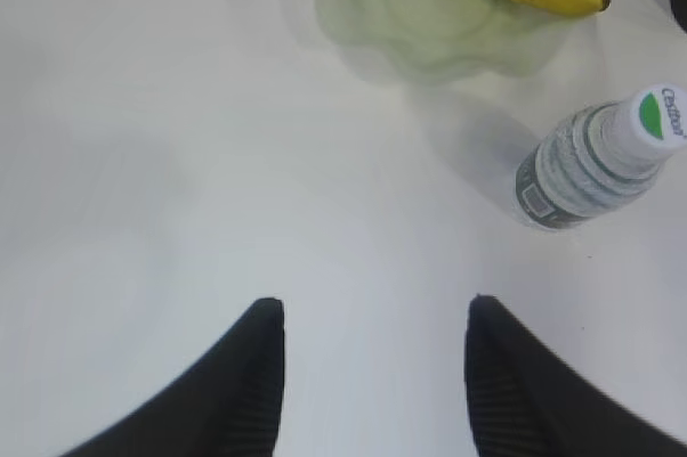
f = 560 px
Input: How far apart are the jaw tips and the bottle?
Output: 202mm
